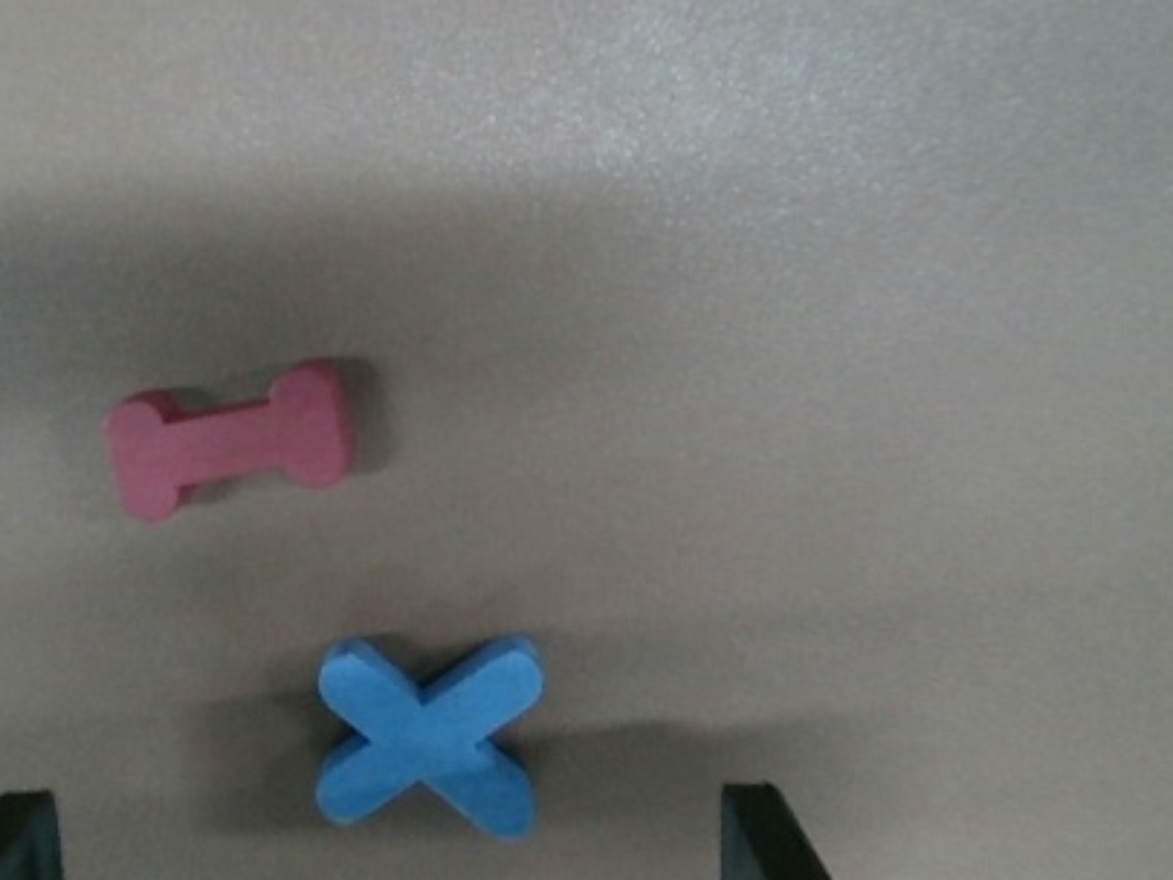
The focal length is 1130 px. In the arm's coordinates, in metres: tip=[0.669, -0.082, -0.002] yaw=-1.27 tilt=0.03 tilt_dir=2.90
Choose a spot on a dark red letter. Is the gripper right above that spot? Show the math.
Dark red letter: pixel (230, 444)
Spot straight below the gripper: (393, 803)
Error right in the picture ≈ -0.021 m
Error up in the picture ≈ 0.055 m
Picture right, in the arm's axes = (cos(yaw), sin(yaw)) = (cos(-1.27), sin(-1.27)) = (0.296, -0.955)
Picture up, in the arm's axes = (-sin(yaw), cos(yaw)) = (0.955, 0.296)
Move = error right * picture right + error up * picture up = -0.021 * (0.296, -0.955) + 0.055 * (0.955, 0.296) = (0.046, 0.036) m
Target = tip + move = (0.669, -0.082) + (0.046, 0.036) = (0.715, -0.046) m
Length of the move = sqrt(0.046^2 + 0.036^2) = 0.058 m
Lined up (within 0.02 m)? 0.058 >= 0.02, so no
